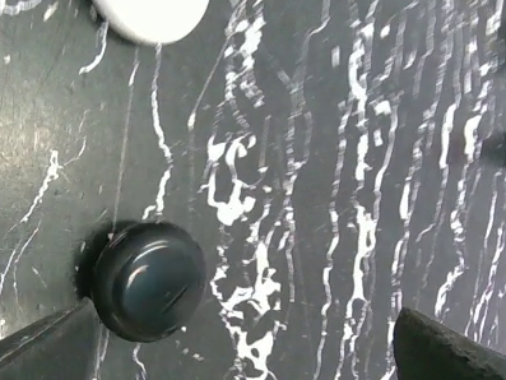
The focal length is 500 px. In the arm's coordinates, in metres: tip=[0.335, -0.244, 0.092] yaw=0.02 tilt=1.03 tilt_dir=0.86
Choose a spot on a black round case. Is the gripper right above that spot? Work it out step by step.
Black round case: pixel (149, 279)
Spot straight below the gripper: (133, 284)
Error right in the image ≈ 0.007 m
Error up in the image ≈ 0.001 m
Image right, in the arm's axes = (cos(yaw), sin(yaw)) = (cos(0.02), sin(0.02)) = (1.000, 0.020)
Image up, in the arm's axes = (-sin(yaw), cos(yaw)) = (-0.020, 1.000)
Move = error right × image right + error up × image up = 0.007 × (1.000, 0.020) + 0.001 × (-0.020, 1.000) = (0.007, 0.001) m
Target = tip + move = (0.335, -0.244) + (0.007, 0.001) = (0.342, -0.243) m
Length of the move = √(0.007² + 0.001²) = 0.007 m
Lined up (within 0.02 m)? 0.007 < 0.02, so yes
